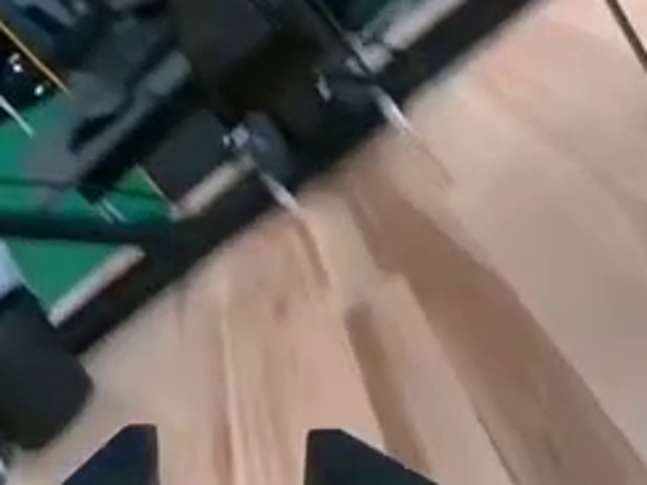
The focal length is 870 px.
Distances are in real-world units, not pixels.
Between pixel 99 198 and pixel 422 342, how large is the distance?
767 millimetres

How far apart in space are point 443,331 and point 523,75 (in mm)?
237

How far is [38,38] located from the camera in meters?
3.37

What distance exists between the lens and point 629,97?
51.6 cm

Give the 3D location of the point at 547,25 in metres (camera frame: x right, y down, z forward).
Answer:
(0.152, -0.151, 0.658)

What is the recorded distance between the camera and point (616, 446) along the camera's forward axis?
1.094ft

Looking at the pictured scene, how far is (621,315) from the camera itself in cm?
38.6

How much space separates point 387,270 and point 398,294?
3.1 centimetres

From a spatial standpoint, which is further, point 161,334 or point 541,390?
point 161,334

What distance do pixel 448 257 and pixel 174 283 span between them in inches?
12.54

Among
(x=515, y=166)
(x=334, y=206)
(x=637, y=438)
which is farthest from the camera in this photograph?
(x=334, y=206)

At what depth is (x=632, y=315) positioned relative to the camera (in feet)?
1.25

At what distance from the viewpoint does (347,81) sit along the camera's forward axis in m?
0.73

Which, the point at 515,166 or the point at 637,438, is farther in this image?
the point at 515,166

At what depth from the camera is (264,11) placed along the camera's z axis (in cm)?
64.9

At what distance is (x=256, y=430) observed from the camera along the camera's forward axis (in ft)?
1.61

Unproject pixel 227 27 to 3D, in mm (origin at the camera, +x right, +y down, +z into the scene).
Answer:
(-72, -156, 645)

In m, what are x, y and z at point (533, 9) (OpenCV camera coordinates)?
(0.151, -0.172, 0.698)

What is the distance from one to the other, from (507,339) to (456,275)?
7.3cm

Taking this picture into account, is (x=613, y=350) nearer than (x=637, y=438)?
No

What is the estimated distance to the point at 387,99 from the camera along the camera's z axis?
71.1 centimetres

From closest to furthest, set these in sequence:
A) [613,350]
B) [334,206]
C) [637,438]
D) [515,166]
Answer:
[637,438]
[613,350]
[515,166]
[334,206]

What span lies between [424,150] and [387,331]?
189 millimetres
